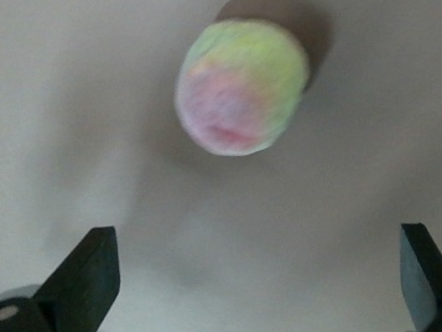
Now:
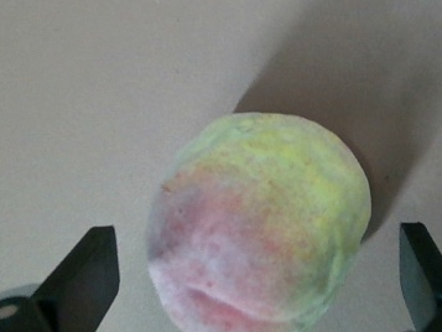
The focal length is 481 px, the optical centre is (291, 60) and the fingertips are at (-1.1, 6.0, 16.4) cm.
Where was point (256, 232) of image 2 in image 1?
[245, 93]
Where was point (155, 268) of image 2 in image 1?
[187, 116]
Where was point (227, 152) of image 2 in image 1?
[223, 50]
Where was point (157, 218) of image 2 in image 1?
[186, 90]
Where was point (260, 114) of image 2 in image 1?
[239, 21]
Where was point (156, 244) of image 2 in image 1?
[187, 103]
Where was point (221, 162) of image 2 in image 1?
[220, 56]
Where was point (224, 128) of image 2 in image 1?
[218, 33]
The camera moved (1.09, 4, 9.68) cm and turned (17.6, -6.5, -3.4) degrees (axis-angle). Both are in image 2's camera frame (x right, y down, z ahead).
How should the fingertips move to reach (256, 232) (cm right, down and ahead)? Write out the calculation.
Match in image 1: (245, 93)
Lens distortion: small
Without the rotation = (245, 93) rotated by (-17.6, 6.5, 3.4) degrees = (292, 248)
Shift in x = 292 - 256 = 36 px
Pixels from centre = 292 - 291 = 1 px
Depth = (focal length * move right - pixels from centre * move ahead) / shift = (481 * 1.09 - 1 * 9.68) / 36 = (524.29 - 9.68) / 36 = 514.61 / 36 = 14.3 cm
Right of the camera = (x - centre x) * depth / focal length = (256 - 291) * 14.3 / 481 = -1.0 cm
Down from the camera = (y - centre y) * depth / focal length = (232 - 60) * 14.3 / 481 = 5.1 cm
From the fingertips = (right, down, depth) - fingertips = (-1.0, 5.1, 14.3) - (-1.1, 6.0, 16.4) = (0.1, -0.9, -2.1) cm
Between the fingers? maybe
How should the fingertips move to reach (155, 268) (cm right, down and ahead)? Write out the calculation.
Match in image 1: (187, 116)
Lens distortion: small
Without the rotation = (187, 116) rotated by (-17.6, 6.5, 3.4) degrees = (229, 269)
Shift in x = 229 - 155 = 74 px
Pixels from centre = 229 - 291 = -62 px
Depth = (focal length * move right - pixels from centre * move ahead) / shift = (481 * 1.09 - (-62) * 9.68) / 74 = (524.29 - (-600.16)) / 74 = 1124.45 / 74 = 15.2 cm
Right of the camera = (x - centre x) * depth / focal length = (155 - 291) * 15.2 / 481 = -4.3 cm
Down from the camera = (y - centre y) * depth / focal length = (268 - 60) * 15.2 / 481 = 6.6 cm
From the fingertips = (right, down, depth) - fingertips = (-4.3, 6.6, 15.2) - (-1.1, 6.0, 16.4) = (-3.2, 0.6, -1.2) cm
Between the fingers? maybe
